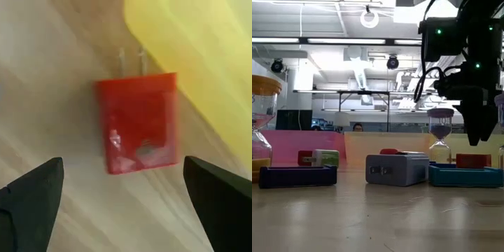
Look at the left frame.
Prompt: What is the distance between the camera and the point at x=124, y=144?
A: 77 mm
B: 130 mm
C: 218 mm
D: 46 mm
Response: B: 130 mm

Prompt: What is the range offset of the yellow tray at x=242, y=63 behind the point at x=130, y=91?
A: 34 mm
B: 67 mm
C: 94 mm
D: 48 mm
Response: D: 48 mm

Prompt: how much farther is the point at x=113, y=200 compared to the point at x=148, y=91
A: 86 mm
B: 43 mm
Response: B: 43 mm

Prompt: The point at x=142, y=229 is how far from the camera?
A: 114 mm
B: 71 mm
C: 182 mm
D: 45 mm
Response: C: 182 mm

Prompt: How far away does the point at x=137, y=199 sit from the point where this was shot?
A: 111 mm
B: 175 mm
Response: B: 175 mm

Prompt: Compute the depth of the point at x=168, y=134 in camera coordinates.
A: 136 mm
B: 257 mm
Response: A: 136 mm

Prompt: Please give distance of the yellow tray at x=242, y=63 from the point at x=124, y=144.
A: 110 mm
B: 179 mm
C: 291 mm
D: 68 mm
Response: A: 110 mm

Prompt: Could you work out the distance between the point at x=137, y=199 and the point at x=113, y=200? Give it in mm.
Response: 19 mm

